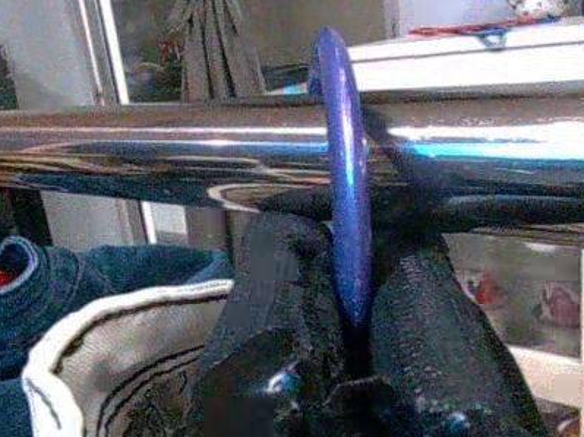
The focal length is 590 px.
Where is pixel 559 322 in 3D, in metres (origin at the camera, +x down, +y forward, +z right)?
(0.122, 0.705, 0.317)

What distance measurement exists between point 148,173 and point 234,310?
0.07m

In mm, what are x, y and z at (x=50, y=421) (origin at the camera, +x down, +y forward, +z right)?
(38, 113, -45)

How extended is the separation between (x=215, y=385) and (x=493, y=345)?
0.03 m

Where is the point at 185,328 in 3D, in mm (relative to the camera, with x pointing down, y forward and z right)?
(29, 162, -29)

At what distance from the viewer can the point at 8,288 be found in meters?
0.21

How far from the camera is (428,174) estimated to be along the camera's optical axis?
8.4cm

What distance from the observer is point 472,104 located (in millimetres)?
85

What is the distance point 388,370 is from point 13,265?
7.88 inches

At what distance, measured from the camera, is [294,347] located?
6.1 cm

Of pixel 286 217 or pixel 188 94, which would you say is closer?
pixel 286 217

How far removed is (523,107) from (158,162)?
0.07 meters

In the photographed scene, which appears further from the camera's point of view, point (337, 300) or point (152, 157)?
point (152, 157)

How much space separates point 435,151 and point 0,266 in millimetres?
193

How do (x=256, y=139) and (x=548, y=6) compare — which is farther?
(x=548, y=6)

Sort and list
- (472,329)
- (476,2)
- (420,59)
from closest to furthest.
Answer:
(472,329)
(420,59)
(476,2)

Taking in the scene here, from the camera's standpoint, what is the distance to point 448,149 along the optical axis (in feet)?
0.27

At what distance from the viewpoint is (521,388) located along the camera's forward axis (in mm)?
64

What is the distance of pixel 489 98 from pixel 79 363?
10.7 centimetres

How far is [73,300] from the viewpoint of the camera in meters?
0.23

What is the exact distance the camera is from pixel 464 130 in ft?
0.27

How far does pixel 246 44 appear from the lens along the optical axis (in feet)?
3.82

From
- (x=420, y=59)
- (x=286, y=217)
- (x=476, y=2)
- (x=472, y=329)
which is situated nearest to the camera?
(x=472, y=329)
